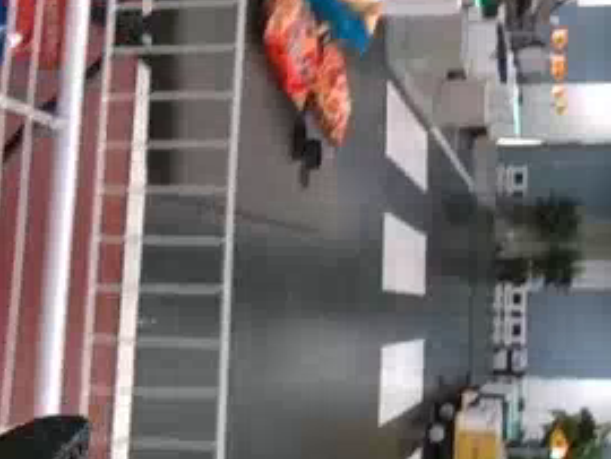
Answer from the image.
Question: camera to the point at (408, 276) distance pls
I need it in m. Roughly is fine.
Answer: ~6.72 metres

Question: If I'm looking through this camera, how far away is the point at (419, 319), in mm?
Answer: ~7096 millimetres

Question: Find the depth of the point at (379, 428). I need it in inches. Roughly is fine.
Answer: ~228 inches

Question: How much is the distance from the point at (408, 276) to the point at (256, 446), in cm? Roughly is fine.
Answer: ~320 centimetres

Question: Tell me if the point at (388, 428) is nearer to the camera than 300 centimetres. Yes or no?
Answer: no

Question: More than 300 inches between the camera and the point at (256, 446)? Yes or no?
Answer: no

